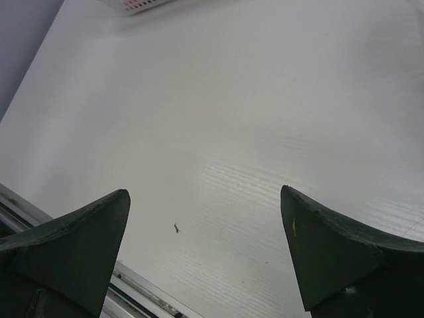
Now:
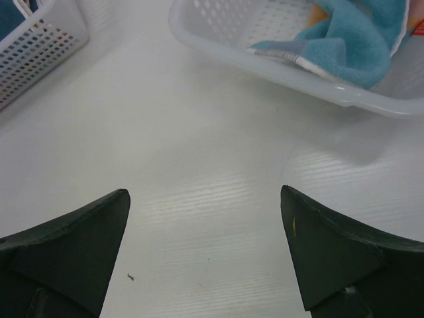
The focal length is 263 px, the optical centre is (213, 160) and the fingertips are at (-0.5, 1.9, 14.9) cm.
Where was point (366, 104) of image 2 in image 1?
out of view
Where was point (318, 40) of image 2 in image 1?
out of view
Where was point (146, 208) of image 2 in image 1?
[228, 170]
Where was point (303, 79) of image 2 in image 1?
out of view
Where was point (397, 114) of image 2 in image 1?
out of view
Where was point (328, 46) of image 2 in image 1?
out of view
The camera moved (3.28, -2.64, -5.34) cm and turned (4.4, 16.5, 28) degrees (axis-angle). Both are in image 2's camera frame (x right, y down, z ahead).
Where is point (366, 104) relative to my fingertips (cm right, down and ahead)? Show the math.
In image 1: out of view, so can't triangulate
Depth by eye ≈ 19.9 cm
Right of the camera ≈ 11.8 cm
Down from the camera ≈ -4.3 cm
From the fingertips = (right, down, depth) − fingertips = (11.8, -4.3, 19.9) − (-0.5, 1.9, 14.9) = (12.3, -6.2, 5.0) cm
Between the fingers? no
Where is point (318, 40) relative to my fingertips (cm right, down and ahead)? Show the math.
In image 1: out of view, so can't triangulate
Depth by eye ≈ 22.6 cm
Right of the camera ≈ 9.2 cm
Down from the camera ≈ -10.5 cm
From the fingertips = (right, down, depth) − fingertips = (9.2, -10.5, 22.6) − (-0.5, 1.9, 14.9) = (9.7, -12.4, 7.7) cm
Between the fingers? no
